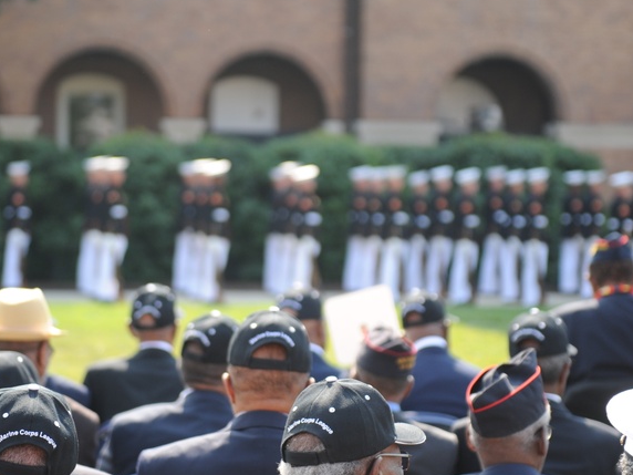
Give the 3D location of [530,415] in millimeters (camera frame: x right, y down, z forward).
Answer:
(648, 540, 8110)

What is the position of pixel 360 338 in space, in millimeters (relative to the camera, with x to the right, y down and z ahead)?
(245, 565, 15027)

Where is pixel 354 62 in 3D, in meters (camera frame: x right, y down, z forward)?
(0.75, -3.43, 52.46)

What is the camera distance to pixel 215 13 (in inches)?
2047

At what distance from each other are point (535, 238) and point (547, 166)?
4574mm

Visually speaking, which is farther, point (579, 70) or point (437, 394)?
point (579, 70)

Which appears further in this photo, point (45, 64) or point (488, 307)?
point (45, 64)

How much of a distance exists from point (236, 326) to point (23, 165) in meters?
30.2

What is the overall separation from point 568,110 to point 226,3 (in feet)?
23.0

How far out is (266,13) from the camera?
52.2 metres

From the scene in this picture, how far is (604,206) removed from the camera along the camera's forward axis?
51.4 metres

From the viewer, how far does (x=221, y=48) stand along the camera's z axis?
52.1 meters

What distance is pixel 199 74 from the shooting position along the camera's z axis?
52.0 meters

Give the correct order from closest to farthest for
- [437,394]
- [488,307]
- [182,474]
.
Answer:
[182,474] < [437,394] < [488,307]

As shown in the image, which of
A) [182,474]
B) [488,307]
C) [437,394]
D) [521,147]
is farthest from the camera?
[521,147]

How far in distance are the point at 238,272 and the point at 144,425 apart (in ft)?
117

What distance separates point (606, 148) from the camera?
52776 millimetres

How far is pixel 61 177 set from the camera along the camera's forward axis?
44.8 metres

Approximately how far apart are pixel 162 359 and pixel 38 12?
126 ft

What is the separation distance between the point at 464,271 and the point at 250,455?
34118mm

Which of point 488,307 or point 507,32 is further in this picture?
point 507,32

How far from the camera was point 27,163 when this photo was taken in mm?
42757

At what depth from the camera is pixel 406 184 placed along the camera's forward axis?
151 feet
